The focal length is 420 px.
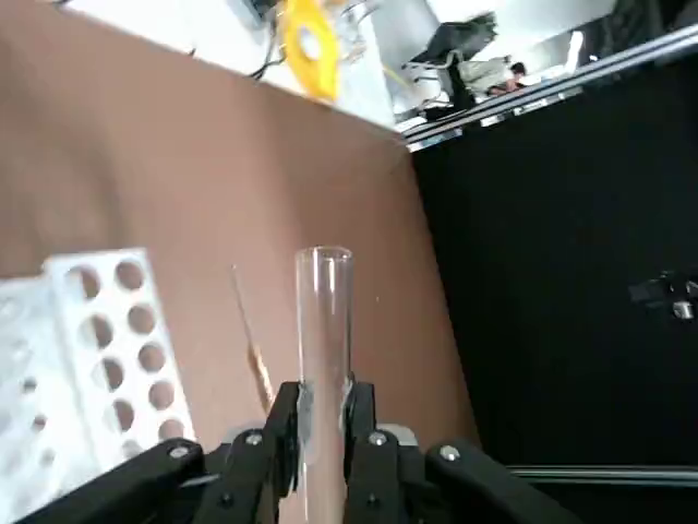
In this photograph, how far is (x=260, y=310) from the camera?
0.565 m

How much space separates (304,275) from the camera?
13.5cm

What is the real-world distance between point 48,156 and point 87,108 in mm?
70

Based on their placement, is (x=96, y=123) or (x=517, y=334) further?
(x=517, y=334)

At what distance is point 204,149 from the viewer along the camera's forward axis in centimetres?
53.2

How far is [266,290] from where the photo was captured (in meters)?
0.585

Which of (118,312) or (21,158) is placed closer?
(118,312)

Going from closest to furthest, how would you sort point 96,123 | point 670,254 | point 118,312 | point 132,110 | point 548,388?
point 118,312
point 96,123
point 132,110
point 670,254
point 548,388

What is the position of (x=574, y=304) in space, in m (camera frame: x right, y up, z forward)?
(0.669, -0.108, 1.261)

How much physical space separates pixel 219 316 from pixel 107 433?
236mm

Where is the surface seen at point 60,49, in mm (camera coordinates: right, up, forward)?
(-269, 203, 389)

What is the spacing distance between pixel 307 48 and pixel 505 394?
1.180 meters

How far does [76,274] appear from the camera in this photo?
0.272 meters

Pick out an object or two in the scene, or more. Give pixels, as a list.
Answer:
- clear glass test tube (324, 326)

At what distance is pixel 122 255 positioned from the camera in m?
0.297

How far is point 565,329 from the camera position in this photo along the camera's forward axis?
1.282 metres

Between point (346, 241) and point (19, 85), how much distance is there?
0.565 meters

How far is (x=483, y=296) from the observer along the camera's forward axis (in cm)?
137.2
